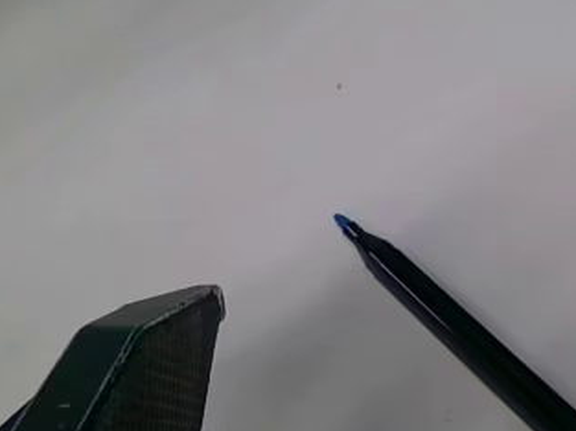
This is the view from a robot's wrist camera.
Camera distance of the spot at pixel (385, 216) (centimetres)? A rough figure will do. 23 cm from the camera.
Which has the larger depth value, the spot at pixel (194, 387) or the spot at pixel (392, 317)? That's the spot at pixel (392, 317).
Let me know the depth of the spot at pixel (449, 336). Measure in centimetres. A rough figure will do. It's about 20 cm away.
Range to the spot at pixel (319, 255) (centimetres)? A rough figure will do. About 22 cm from the camera.
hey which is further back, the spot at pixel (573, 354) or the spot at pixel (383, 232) The spot at pixel (383, 232) is further away.
